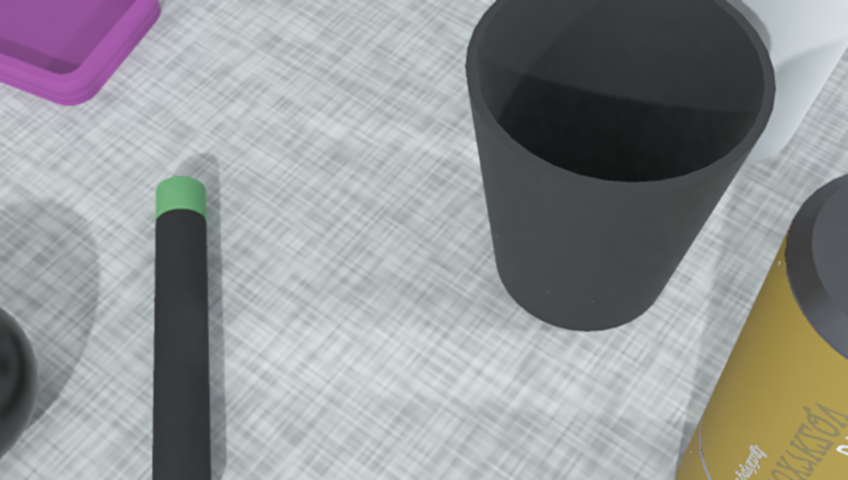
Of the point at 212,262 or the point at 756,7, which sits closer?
the point at 756,7

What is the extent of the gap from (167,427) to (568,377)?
0.124 m

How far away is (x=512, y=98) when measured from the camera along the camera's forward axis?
34.6 centimetres

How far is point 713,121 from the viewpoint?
0.334 metres

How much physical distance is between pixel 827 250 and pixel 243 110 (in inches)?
9.86

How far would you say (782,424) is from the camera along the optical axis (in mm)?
244

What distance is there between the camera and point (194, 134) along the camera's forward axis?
411 mm

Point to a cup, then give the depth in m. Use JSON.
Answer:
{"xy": [609, 125], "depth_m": 0.369}

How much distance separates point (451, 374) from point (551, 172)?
0.096 meters

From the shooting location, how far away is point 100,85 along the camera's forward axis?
423 millimetres

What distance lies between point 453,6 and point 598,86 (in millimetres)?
109

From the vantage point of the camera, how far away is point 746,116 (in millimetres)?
311

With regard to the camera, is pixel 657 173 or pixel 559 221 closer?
pixel 559 221

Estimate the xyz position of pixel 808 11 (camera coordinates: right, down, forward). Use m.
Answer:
(0.113, -0.067, 0.329)

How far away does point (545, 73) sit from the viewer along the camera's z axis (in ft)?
1.147

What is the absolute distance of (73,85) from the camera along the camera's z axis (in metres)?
0.411

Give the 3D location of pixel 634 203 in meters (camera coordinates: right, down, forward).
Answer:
(0.054, -0.009, 0.286)

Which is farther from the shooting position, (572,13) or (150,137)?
(150,137)
